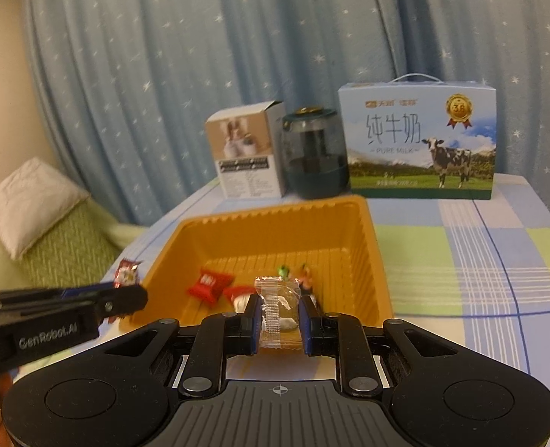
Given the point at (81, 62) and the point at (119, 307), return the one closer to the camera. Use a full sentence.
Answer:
Between the point at (81, 62) and the point at (119, 307), the one closer to the camera is the point at (119, 307).
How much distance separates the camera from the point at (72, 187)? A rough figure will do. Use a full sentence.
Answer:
The point at (72, 187) appears at a camera distance of 95 cm.
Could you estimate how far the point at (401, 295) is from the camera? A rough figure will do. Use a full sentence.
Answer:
From the viewpoint of this photo, the point at (401, 295) is 30 cm away.
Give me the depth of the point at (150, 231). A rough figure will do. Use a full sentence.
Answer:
The z-distance from the camera to the point at (150, 231) is 58 cm.
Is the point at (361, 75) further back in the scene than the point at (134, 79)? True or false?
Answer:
False.
